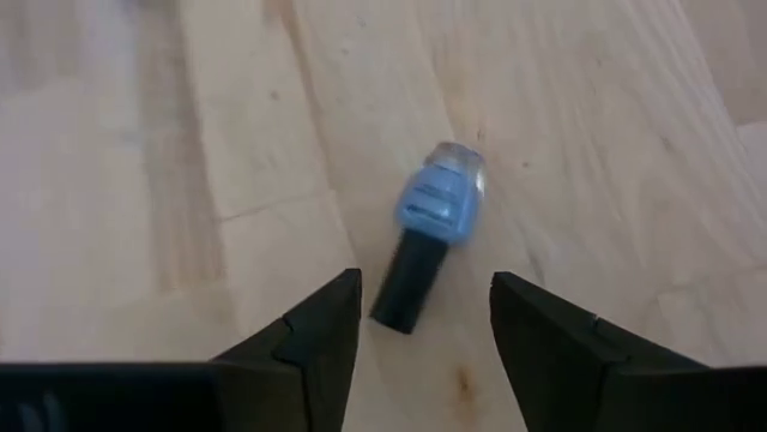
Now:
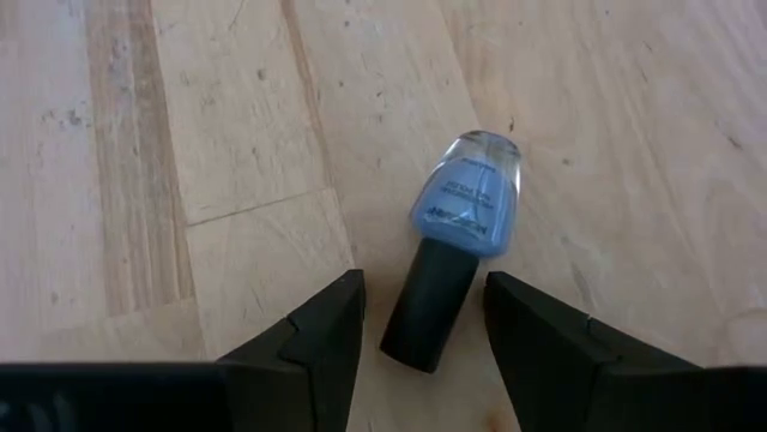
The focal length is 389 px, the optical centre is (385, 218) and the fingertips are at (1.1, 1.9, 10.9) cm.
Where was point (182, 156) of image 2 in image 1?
[213, 163]
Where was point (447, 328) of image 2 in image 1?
[423, 298]
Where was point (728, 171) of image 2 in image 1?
[661, 169]
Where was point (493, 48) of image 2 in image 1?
[465, 68]
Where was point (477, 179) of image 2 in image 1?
[447, 182]
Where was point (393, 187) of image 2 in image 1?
[382, 185]
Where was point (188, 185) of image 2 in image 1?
[219, 187]
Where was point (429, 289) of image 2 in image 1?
[409, 269]
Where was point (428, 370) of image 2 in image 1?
[408, 332]
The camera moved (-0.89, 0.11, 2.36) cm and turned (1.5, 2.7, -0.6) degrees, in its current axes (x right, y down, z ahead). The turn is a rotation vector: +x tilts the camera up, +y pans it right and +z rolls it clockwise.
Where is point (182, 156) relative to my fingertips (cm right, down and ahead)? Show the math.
In image 1: (213, 163)
Lens distortion: small
With the camera's turn undone = (213, 163) rotated by (-1.5, -2.7, 0.6) degrees = (192, 170)
Parallax in y = 170 − 156 = 14 px
Pixels from centre = 170 − 218 = -48 px
Depth = (focal length × move down − pixels from centre × move ahead) / parallax = (389 × 0.11 − (-48) × 2.36) / 14 = (42.79 − (-113.28)) / 14 = 156.07 / 14 = 11.1 cm
Right of the camera = (x − centre x) × depth / focal length = (182 − 385) × 11.1 / 389 = -5.8 cm
Down from the camera = (y − centre y) × depth / focal length = (156 − 218) × 11.1 / 389 = -1.8 cm
From the fingertips = (right, down, depth) − fingertips = (-5.8, -1.8, 11.1) − (1.1, 1.9, 10.9) = (-6.9, -3.7, 0.2) cm
Would the fingertips close on that exact spot? no
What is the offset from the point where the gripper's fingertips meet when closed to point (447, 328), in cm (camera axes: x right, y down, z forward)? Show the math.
In image 1: (423, 298)
Lens distortion: small
With the camera's turn undone = (423, 298) rotated by (-1.5, -2.7, 0.6) degrees = (404, 309)
Parallax in x = 404 − 447 = -43 px
Pixels from centre = 404 − 385 = 19 px
Depth = (focal length × move right − pixels from centre × move ahead) / parallax = (389 × (-0.89) − 19 × 2.36) / (-43) = (-346.21 − 44.84) / (-43) = -391.05 / (-43) = 9.1 cm
Right of the camera = (x − centre x) × depth / focal length = (447 − 385) × 9.1 / 389 = 1.5 cm
Down from the camera = (y − centre y) × depth / focal length = (328 − 218) × 9.1 / 389 = 2.6 cm
From the fingertips = (right, down, depth) − fingertips = (1.5, 2.6, 9.1) − (1.1, 1.9, 10.9) = (0.4, 0.7, -1.8) cm
Would the fingertips close on that exact spot? yes
